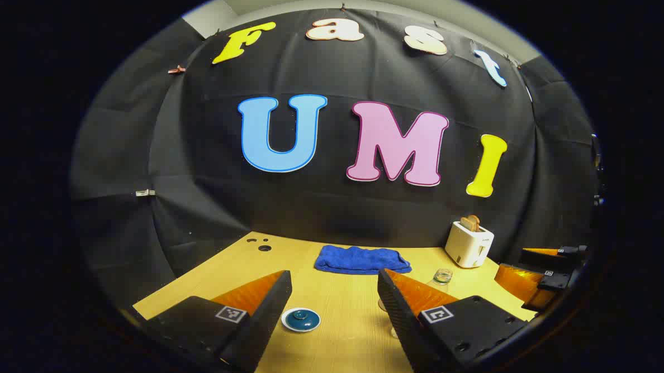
| the point at (448, 158) depth estimate | 577 millimeters |
| the point at (425, 290) rearward offset from the point at (437, 305) | 24 millimeters |
| spatial distance the point at (382, 249) to the point at (328, 156) | 472 millimeters |
| distance between the point at (425, 290) and the point at (415, 181) | 590 millimeters |
| range to the point at (328, 156) | 629 millimeters |
| Distance (the point at (448, 158), the point at (437, 305)) | 666 millimeters |
